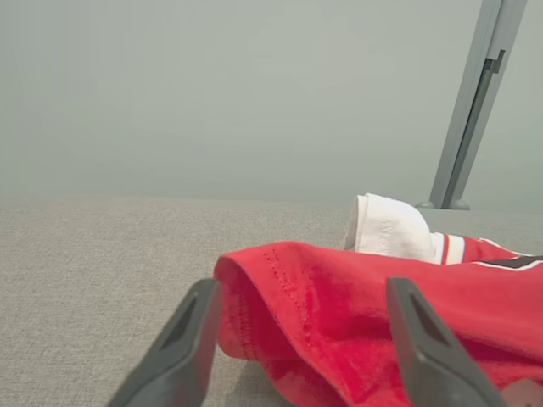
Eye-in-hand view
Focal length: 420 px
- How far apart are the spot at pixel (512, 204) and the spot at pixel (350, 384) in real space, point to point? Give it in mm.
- 762 millimeters
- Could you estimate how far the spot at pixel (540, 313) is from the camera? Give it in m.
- 0.189 meters
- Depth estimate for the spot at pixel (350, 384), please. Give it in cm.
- 15.7 centimeters
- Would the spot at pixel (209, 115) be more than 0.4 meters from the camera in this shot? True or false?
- true
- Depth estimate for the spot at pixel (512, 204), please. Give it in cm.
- 77.5 centimeters
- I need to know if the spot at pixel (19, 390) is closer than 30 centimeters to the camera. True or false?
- true
